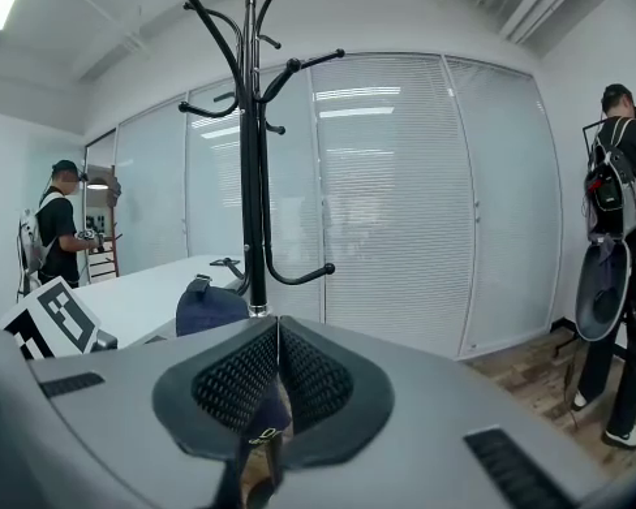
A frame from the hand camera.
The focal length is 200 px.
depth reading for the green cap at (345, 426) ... can't see any green cap
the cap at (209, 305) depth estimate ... 16 cm
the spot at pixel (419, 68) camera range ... 102 cm
